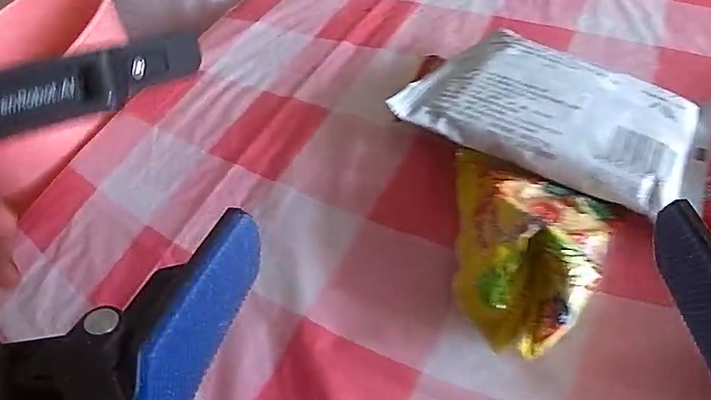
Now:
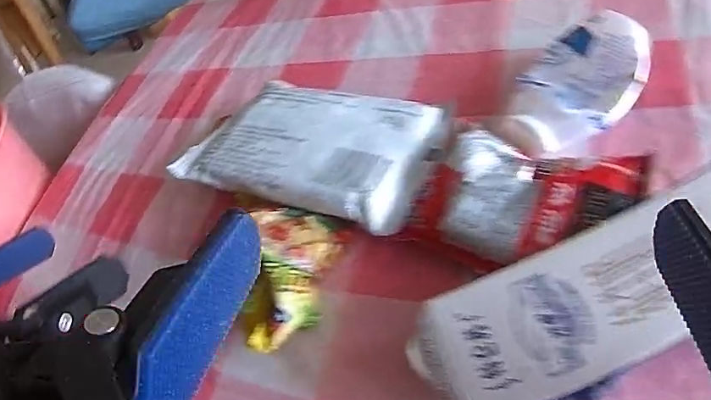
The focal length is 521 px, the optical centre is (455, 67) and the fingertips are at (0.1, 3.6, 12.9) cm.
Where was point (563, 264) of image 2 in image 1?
out of view
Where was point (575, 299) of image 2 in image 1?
out of view
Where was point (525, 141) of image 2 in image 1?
out of view
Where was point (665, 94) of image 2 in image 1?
out of view
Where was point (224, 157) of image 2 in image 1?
[474, 105]
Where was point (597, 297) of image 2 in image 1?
out of view
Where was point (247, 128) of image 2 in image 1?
[496, 77]
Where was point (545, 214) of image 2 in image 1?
out of view
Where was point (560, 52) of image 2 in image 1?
out of view
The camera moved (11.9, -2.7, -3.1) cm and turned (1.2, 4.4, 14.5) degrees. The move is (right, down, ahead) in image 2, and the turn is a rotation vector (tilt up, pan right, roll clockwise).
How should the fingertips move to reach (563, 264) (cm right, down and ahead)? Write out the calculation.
In image 1: out of view, so can't triangulate
Depth by eye ≈ 17.5 cm
Right of the camera ≈ 3.9 cm
Down from the camera ≈ 7.1 cm
Offset = (right, down, depth) - fingertips = (3.9, 7.1, 17.5) - (0.1, 3.6, 12.9) = (3.8, 3.5, 4.6) cm
Between the fingers? no
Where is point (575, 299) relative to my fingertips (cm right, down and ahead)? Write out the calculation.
In image 1: out of view, so can't triangulate
Depth by eye ≈ 16.6 cm
Right of the camera ≈ 4.2 cm
Down from the camera ≈ 8.1 cm
Offset = (right, down, depth) - fingertips = (4.2, 8.1, 16.6) - (0.1, 3.6, 12.9) = (4.1, 4.5, 3.7) cm
Between the fingers? no
